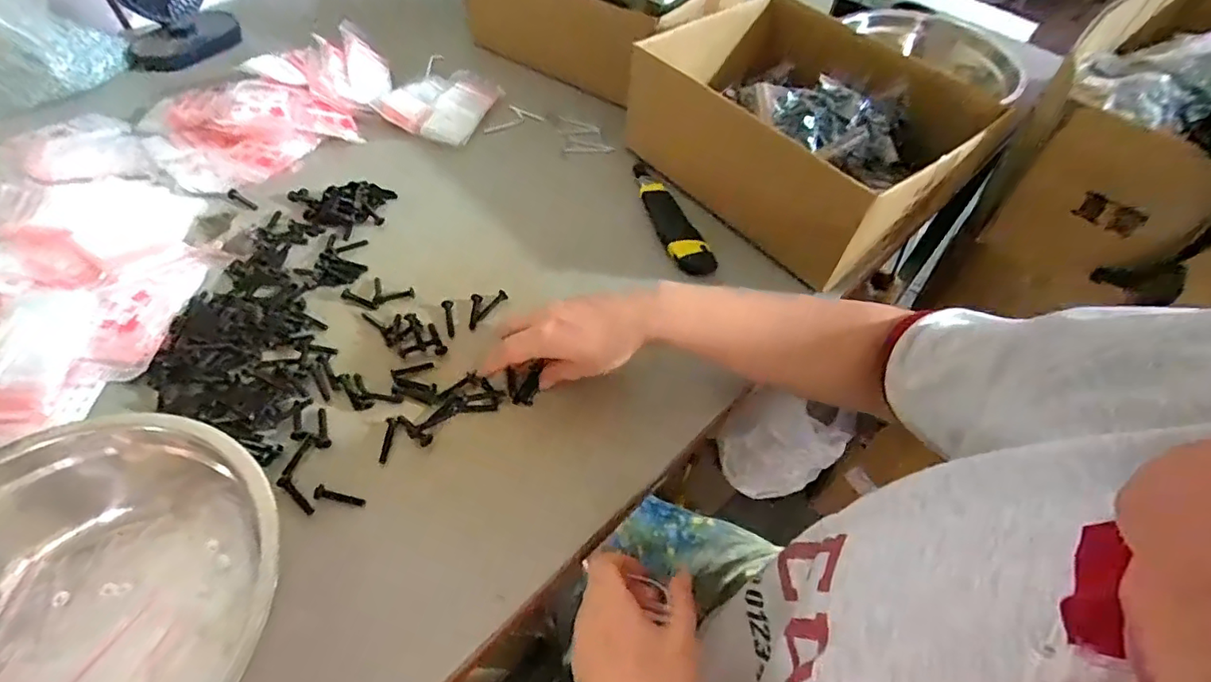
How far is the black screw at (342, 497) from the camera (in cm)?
44.0
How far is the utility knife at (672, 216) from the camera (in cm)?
62.5
